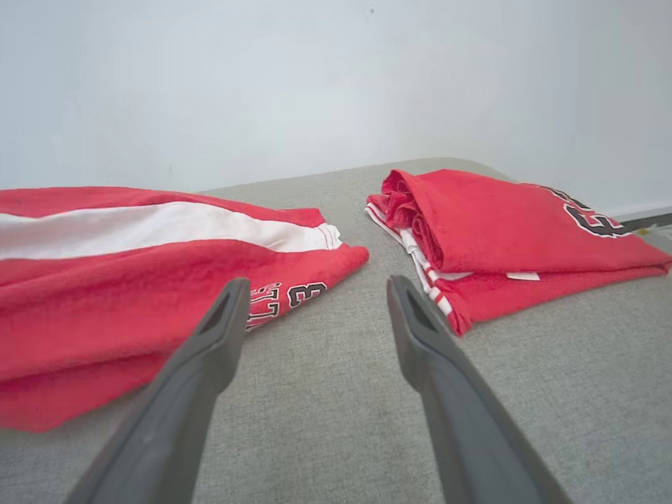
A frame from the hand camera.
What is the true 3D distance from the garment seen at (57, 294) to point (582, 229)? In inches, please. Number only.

14.5

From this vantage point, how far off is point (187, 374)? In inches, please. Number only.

2.8

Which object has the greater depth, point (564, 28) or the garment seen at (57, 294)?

point (564, 28)

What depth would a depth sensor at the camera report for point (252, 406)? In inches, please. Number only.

7.4

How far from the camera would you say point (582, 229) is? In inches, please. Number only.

11.0

